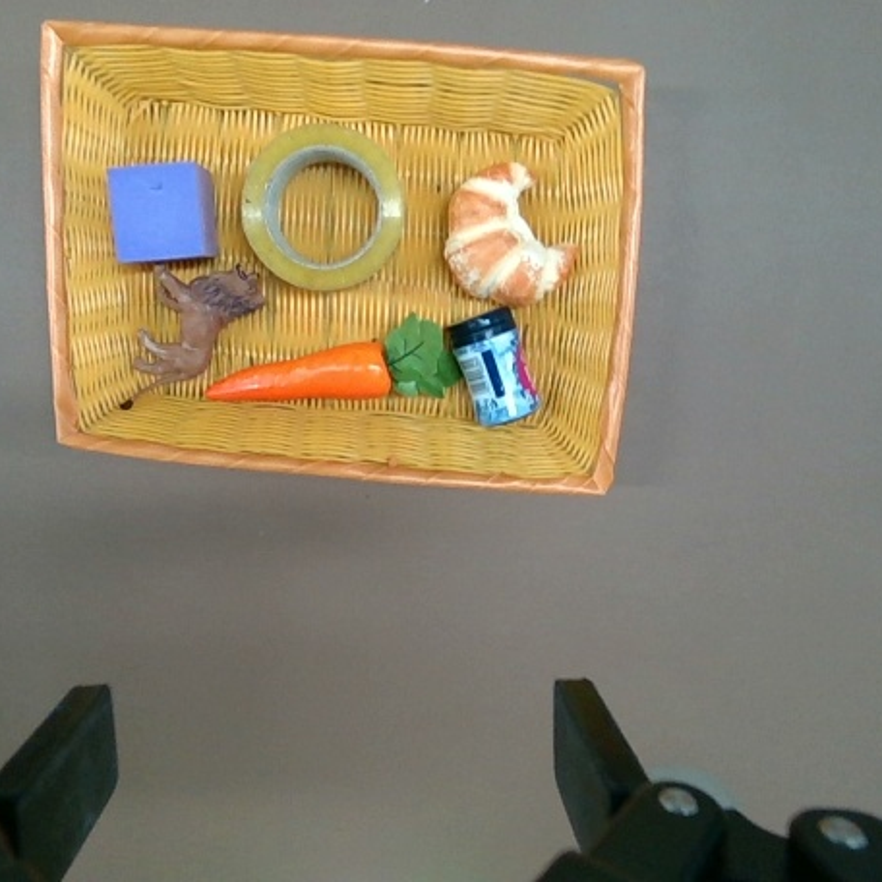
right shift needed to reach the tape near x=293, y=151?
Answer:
No
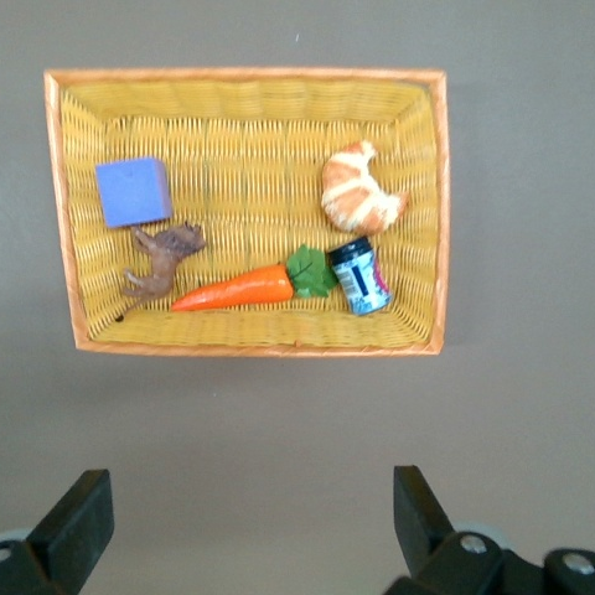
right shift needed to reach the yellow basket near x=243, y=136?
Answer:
No
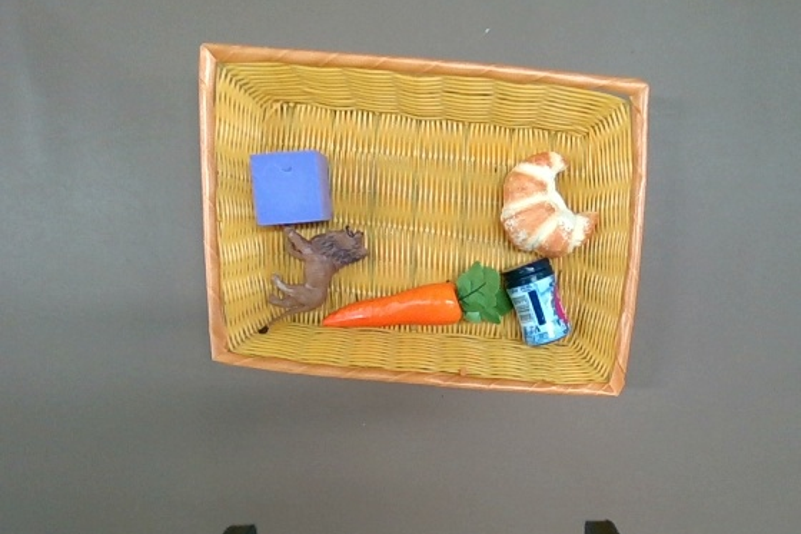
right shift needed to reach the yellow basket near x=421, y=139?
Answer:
No
